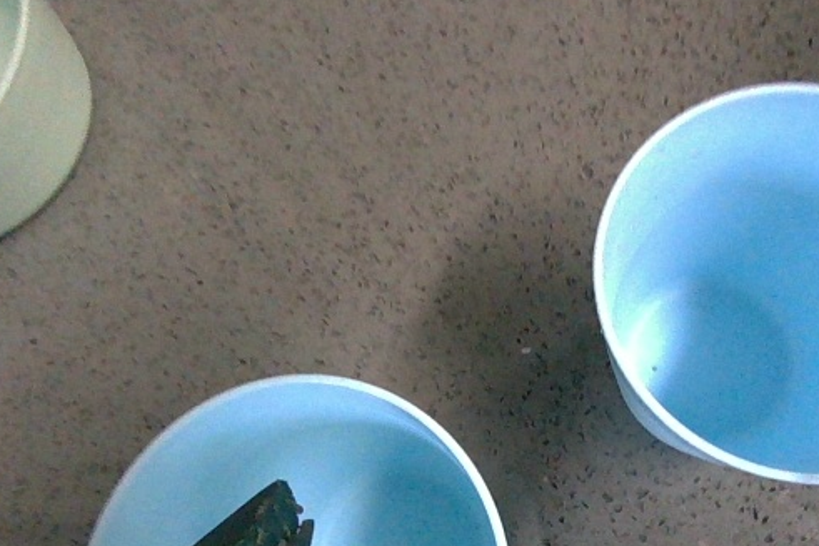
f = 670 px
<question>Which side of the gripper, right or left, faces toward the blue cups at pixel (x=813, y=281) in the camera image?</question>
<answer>right</answer>
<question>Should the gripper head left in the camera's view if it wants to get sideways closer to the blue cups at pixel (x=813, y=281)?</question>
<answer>no</answer>
